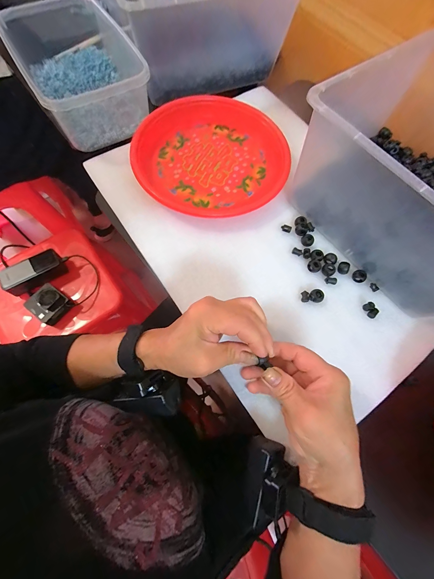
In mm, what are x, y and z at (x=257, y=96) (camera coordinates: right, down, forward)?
(77, -371, 474)

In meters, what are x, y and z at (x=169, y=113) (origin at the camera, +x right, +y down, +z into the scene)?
(-0.078, -0.291, 0.408)

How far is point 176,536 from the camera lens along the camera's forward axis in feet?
0.639

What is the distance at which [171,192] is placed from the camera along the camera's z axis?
1.240 ft

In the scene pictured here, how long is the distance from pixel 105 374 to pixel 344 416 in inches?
9.36

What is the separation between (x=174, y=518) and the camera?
0.203 metres

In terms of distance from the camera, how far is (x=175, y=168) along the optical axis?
15.50 inches

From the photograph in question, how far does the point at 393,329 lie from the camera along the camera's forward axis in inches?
12.75

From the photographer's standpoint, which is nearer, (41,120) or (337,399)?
(337,399)

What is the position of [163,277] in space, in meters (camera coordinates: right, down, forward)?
(-0.075, -0.016, 0.342)

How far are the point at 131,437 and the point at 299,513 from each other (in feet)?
0.543

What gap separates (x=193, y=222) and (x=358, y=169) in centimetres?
26.2

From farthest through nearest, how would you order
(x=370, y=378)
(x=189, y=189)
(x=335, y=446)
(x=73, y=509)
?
(x=189, y=189) > (x=370, y=378) > (x=335, y=446) > (x=73, y=509)

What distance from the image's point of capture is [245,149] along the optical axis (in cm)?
41.7

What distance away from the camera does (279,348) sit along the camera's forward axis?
0.256 metres

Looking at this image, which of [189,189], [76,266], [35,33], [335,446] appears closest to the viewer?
[335,446]

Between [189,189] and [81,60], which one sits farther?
[81,60]

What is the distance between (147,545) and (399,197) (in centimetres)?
48.6

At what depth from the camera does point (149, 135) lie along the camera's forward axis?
1.314ft

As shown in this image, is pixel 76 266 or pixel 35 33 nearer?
pixel 35 33

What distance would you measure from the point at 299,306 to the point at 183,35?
438mm

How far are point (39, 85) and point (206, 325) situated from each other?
50.2 cm

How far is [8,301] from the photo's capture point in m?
0.588
